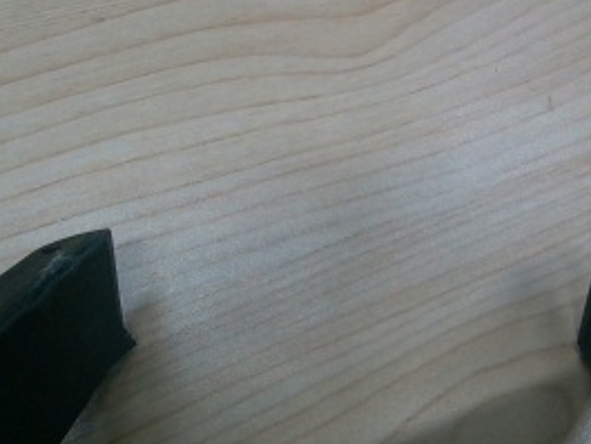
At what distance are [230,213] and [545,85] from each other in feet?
0.284

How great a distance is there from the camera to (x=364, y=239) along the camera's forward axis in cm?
10.5

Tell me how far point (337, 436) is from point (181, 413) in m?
0.029

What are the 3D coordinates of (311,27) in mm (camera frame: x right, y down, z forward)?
(4, -53, 133)

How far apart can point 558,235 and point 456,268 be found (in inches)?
0.99

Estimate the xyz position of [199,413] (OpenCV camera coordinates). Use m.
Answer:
(-0.018, 0.036, 0.090)

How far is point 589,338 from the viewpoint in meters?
0.086

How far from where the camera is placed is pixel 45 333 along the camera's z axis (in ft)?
0.214

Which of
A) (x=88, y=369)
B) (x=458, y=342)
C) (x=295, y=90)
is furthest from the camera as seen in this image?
(x=295, y=90)

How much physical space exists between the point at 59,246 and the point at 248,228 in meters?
0.039

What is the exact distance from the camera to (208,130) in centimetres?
11.8

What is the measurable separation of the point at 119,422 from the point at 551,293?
0.294 feet

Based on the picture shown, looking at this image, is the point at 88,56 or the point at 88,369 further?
the point at 88,56

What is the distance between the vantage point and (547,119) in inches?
4.68

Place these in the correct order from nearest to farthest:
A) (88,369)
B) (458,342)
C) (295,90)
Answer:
(88,369) < (458,342) < (295,90)

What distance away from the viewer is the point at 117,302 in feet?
0.271

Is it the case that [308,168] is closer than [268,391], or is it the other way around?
[268,391]

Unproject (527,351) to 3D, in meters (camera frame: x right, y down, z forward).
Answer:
(0.046, 0.026, 0.094)

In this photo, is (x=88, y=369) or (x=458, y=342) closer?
(x=88, y=369)

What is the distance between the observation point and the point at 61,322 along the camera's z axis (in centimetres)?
6.9

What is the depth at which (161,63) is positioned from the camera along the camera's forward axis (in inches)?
5.03

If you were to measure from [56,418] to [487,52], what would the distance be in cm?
12.8

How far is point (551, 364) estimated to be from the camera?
93mm
